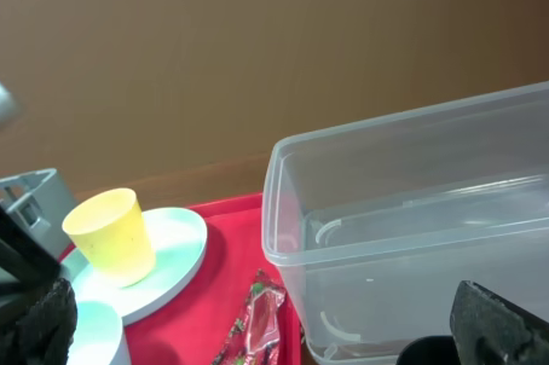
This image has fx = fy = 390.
### With the camera turning leftward, would whatever is at the centre of the current view leave the shot later or earlier than the cup at 104,229?
A) later
B) earlier
B) earlier

### Which way should the cup at 104,229 slide to get closer to the centre of the photo, left or right?
A) right
B) left
A) right

